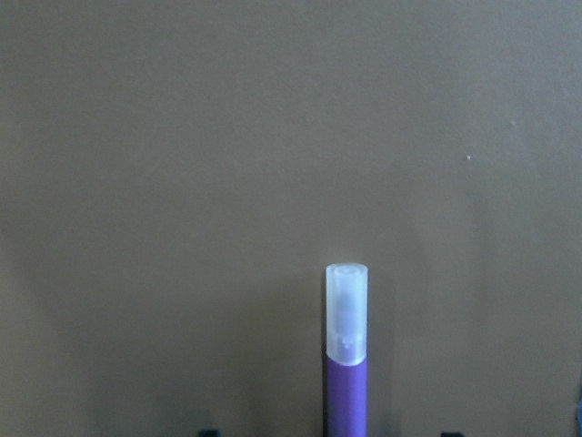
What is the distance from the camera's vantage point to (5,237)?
6.12 inches

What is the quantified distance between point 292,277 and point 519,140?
0.330 feet

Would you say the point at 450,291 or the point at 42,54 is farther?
the point at 450,291

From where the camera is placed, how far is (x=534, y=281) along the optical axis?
0.561ft

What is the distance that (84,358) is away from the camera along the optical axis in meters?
0.168

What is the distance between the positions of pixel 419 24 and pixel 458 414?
0.160 m

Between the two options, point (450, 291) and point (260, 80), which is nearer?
point (260, 80)

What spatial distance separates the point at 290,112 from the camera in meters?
0.151

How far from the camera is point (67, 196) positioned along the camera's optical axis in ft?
0.503

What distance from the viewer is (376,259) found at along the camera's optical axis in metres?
0.165

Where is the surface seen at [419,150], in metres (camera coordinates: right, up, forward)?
(0.048, 0.025, 0.157)

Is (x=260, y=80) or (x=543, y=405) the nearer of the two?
(x=260, y=80)

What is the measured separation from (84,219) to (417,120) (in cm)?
12.8

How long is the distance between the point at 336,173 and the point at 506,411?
5.13 inches

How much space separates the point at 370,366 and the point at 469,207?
76 millimetres

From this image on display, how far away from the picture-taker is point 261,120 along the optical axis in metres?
0.151

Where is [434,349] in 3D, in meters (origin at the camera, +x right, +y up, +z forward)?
(0.059, -0.055, 0.175)

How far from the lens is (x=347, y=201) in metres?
0.160

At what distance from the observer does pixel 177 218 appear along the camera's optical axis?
0.157 meters

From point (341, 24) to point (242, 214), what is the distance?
7.6 cm

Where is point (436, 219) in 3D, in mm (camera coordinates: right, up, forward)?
(56, -1, 163)
